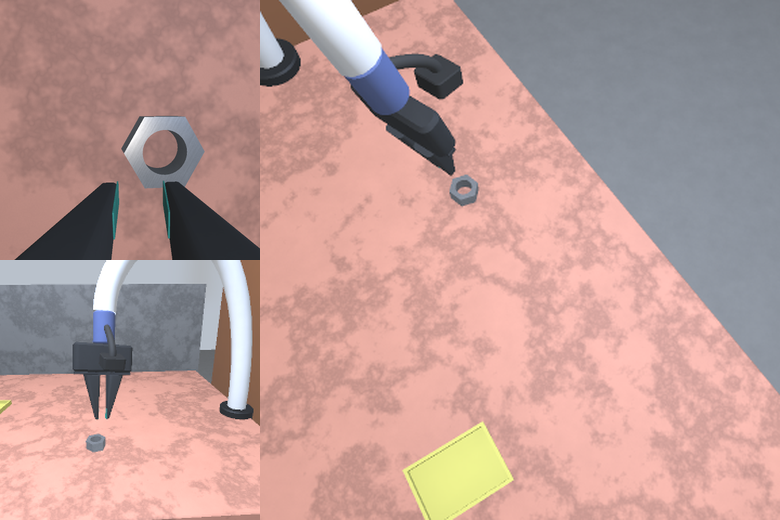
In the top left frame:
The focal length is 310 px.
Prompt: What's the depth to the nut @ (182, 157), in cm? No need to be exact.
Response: 17

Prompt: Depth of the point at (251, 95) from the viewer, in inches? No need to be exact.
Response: 8

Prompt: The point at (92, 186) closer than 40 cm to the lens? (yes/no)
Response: Yes

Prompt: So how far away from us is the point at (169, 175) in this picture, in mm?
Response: 168

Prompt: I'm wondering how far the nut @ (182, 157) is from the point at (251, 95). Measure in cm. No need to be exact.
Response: 6

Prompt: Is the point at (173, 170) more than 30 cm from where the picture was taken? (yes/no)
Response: No

